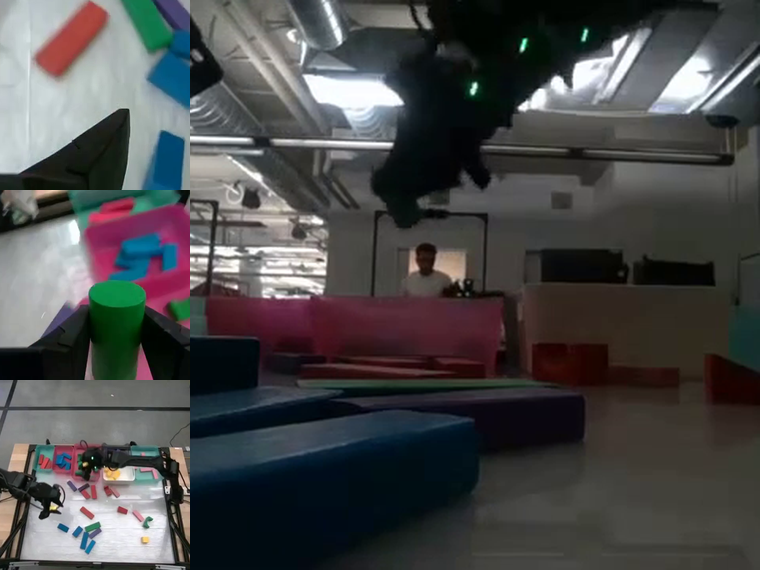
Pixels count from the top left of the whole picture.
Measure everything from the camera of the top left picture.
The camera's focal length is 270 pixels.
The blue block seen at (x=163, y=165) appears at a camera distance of 0.26 m.
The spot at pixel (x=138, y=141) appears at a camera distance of 0.28 m.
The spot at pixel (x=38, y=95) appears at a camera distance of 0.28 m.
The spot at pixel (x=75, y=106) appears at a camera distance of 0.28 m.
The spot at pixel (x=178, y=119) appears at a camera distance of 0.29 m.
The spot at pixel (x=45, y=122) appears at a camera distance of 0.27 m.
